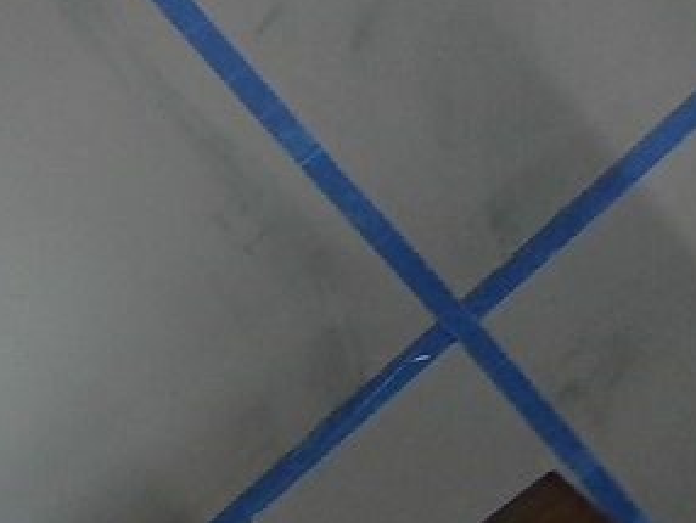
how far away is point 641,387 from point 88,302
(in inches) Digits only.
7.8

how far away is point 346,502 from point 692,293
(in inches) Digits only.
5.6

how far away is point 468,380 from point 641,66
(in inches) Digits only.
4.8

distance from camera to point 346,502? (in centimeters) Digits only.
40.6

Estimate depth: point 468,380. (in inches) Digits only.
16.0

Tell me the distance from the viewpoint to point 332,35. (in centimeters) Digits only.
37.6

